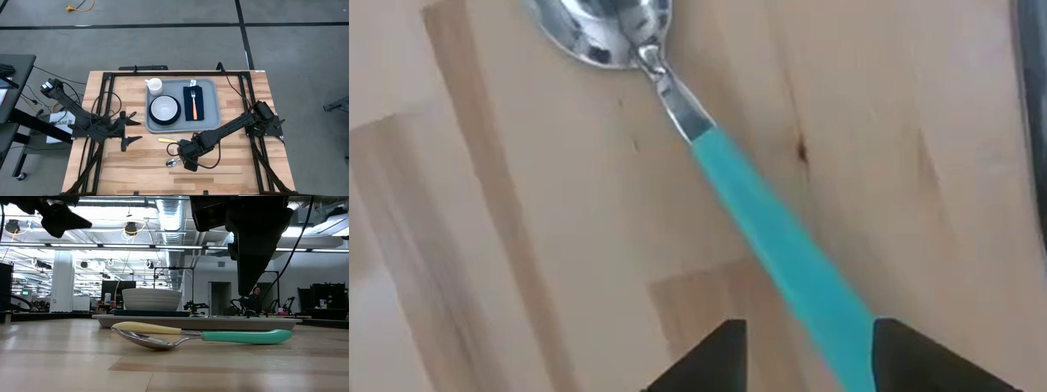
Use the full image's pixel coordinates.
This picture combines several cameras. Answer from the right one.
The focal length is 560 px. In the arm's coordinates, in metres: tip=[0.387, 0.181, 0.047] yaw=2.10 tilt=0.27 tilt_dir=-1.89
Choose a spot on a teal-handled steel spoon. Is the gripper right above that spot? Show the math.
Teal-handled steel spoon: pixel (723, 173)
Where the gripper would land: (824, 291)
Offset right in the image ≈ -0.027 m
Offset up in the image ≈ 0.031 m
Image right, in the arm's axes = (cos(yaw), sin(yaw)) = (cos(2.10), sin(2.10)) = (-0.505, 0.863)
Image up, in the arm's axes = (-sin(yaw), cos(yaw)) = (-0.863, -0.505)
Move = offset right * image right + offset up * image up = -0.027 * (-0.505, 0.863) + 0.031 * (-0.863, -0.505) = (-0.013, -0.039) m
Goal = tip + move = (0.387, 0.181) + (-0.013, -0.039) = (0.374, 0.142) m
Distance to move = sqrt((-0.013)^2 + (-0.039)^2) = 0.041 m
Lined up (within 0.02 m)? 0.041 >= 0.02, so no
